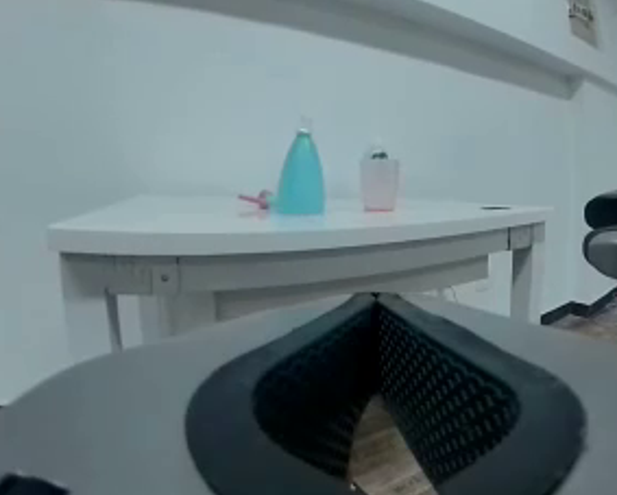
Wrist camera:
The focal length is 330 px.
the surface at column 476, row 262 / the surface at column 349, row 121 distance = 0.685 m
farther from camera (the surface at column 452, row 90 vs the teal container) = The surface at column 452, row 90
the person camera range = Not in view
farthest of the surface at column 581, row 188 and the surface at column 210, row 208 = The surface at column 581, row 188
